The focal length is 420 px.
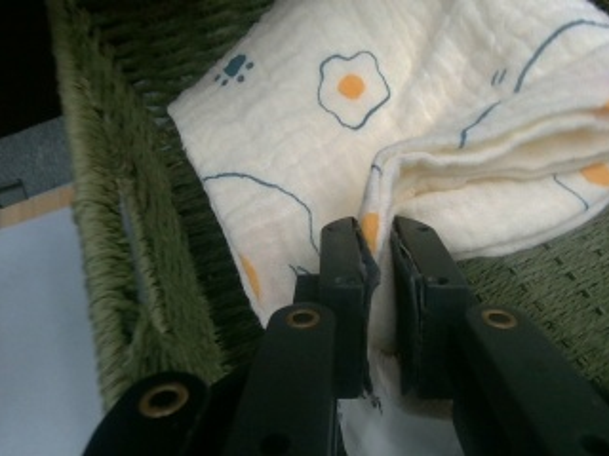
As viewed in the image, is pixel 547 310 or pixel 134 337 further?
pixel 547 310

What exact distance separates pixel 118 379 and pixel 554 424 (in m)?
0.089

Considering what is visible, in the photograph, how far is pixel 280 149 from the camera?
0.166 m

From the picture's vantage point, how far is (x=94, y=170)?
131 mm

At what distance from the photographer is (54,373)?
0.221 meters

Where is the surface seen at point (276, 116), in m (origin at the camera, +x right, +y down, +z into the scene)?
(-0.011, -0.046, 0.172)

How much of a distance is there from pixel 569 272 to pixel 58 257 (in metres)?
0.293

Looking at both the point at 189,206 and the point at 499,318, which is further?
the point at 189,206

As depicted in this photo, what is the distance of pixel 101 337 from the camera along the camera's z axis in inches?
4.01

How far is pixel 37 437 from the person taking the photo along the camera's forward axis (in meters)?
0.206

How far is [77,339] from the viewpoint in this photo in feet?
0.752

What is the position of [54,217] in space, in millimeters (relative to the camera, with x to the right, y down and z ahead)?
(-158, -7, 275)

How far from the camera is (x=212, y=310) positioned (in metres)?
0.224

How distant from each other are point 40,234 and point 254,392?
0.264m

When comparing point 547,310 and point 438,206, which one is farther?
point 547,310

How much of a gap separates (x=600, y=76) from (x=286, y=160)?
0.106 meters

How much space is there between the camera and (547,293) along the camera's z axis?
8.18 inches

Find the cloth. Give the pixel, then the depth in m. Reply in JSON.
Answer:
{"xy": [316, 122], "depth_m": 0.165}
